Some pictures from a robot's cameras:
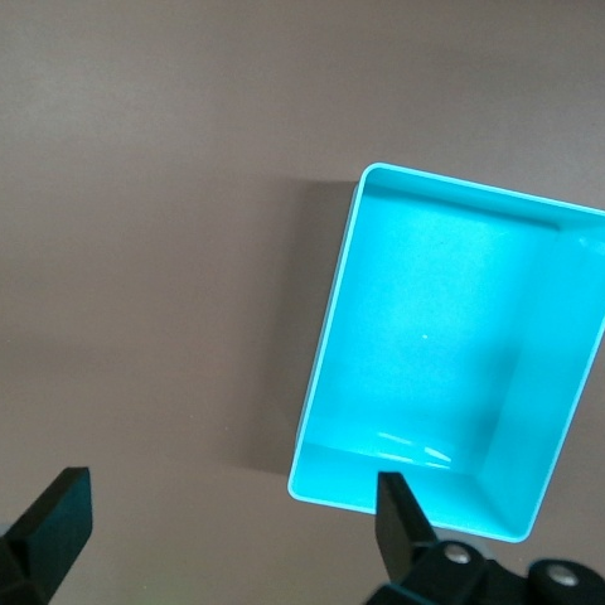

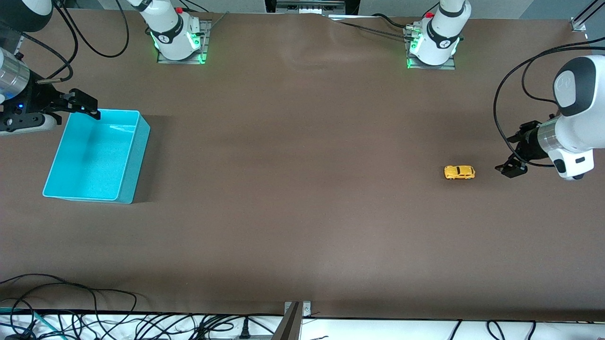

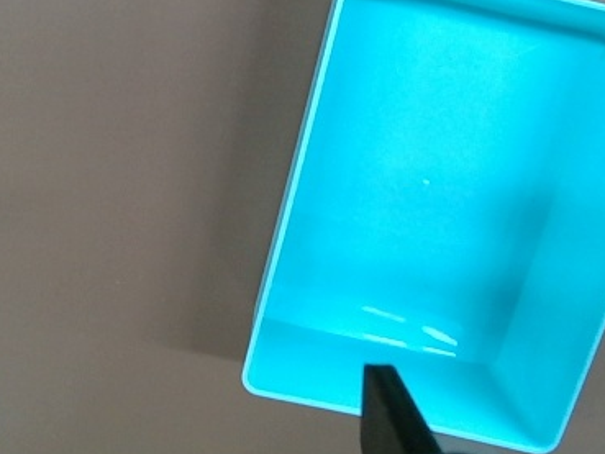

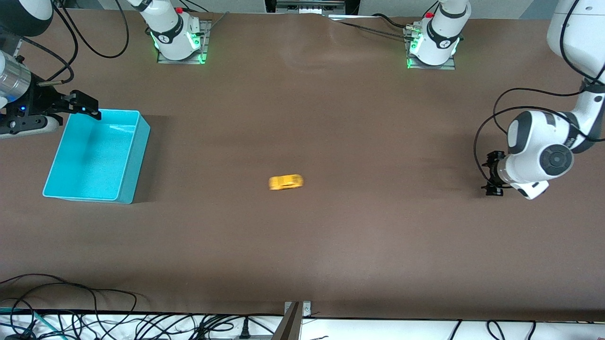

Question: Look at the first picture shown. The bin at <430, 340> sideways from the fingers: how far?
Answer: Right by 188 millimetres

